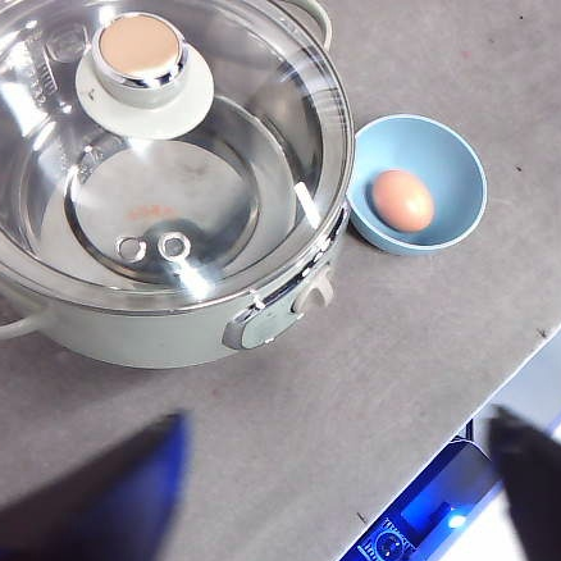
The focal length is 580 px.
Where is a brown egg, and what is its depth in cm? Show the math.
Pixel: (404, 200)
Endpoints: (403, 170), (403, 231)
Size in the image = 231 - 170 = 61 px
Actual size ~ 5.1 cm
Distance = focal length * actual size / size in the image = 580 * 5.1 / 61 = 48.5 cm
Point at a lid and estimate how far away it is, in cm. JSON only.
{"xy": [240, 115], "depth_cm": 45.6}
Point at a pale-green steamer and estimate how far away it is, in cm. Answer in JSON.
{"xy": [112, 336], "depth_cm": 33.7}
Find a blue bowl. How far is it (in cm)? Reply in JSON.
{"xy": [463, 159], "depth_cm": 47.4}
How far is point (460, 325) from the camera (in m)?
0.490
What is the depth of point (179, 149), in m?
0.453
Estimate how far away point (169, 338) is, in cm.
34.4
